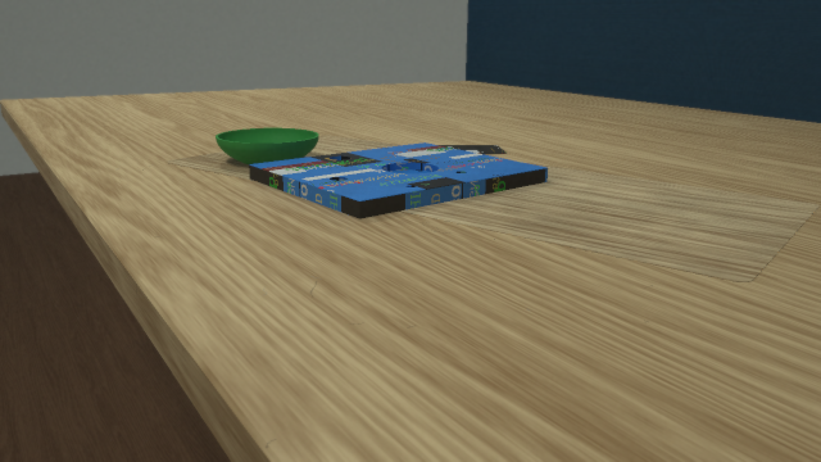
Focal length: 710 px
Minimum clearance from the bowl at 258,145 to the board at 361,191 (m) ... 0.018 m
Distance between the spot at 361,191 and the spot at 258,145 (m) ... 0.177 m
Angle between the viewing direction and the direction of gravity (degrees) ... 74 deg
